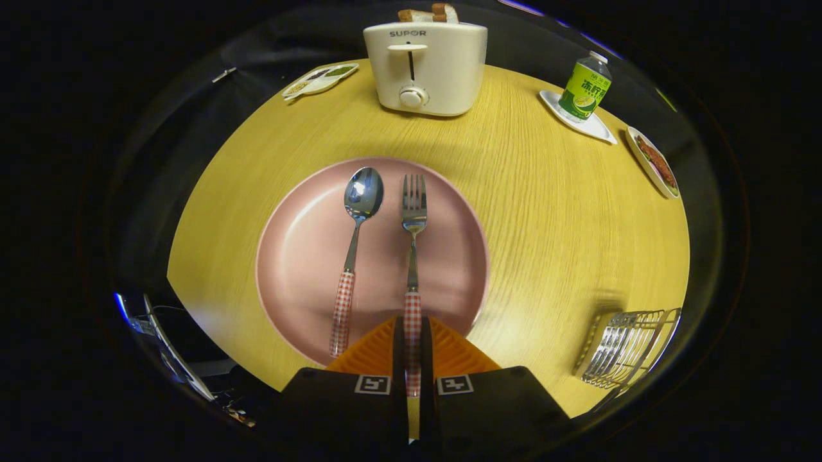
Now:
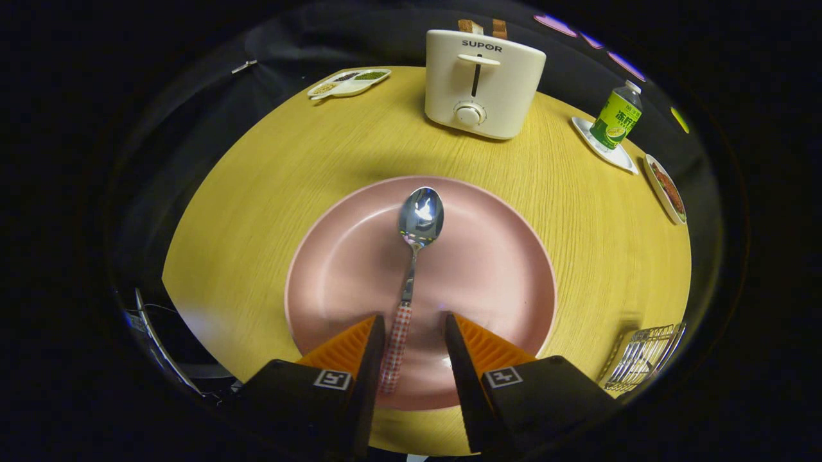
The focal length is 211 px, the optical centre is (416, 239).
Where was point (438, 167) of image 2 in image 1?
[386, 148]
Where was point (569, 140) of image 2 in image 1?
[533, 113]
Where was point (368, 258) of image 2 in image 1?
[321, 232]
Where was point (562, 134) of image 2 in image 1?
[525, 107]
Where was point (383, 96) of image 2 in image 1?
[348, 89]
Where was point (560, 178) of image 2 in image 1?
[515, 148]
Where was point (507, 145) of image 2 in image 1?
[458, 121]
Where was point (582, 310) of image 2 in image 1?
[540, 281]
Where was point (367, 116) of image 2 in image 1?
[330, 110]
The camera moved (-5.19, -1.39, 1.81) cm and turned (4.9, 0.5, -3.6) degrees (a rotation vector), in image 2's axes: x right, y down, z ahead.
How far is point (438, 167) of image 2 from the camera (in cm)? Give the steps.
In image 1: (386, 148)
Lens distortion: too large to triangulate
Depth by eye ≈ 20.8 cm
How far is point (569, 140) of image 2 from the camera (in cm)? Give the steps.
In image 1: (533, 113)
Lens distortion: too large to triangulate
Depth by eye ≈ 23.8 cm
